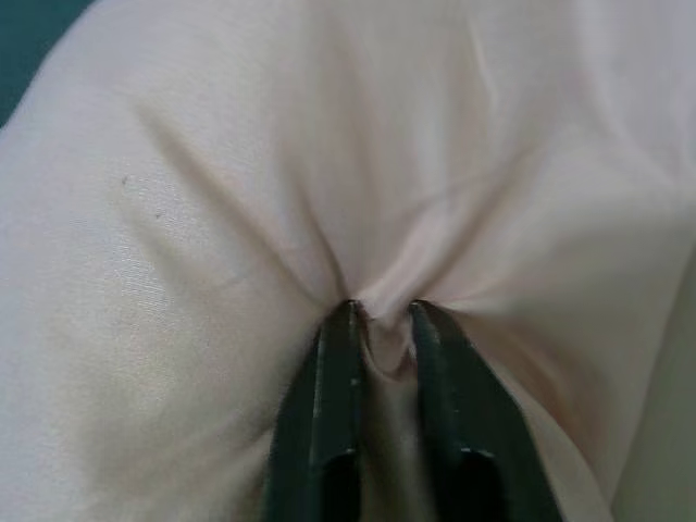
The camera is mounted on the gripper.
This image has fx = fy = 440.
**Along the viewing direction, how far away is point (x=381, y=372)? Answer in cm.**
9 cm

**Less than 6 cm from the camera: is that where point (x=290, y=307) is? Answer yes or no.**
no

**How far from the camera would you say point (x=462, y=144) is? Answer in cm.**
10 cm

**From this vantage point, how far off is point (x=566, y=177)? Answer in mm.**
102 mm

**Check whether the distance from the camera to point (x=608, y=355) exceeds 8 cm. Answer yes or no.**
yes

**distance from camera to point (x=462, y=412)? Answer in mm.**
71 mm

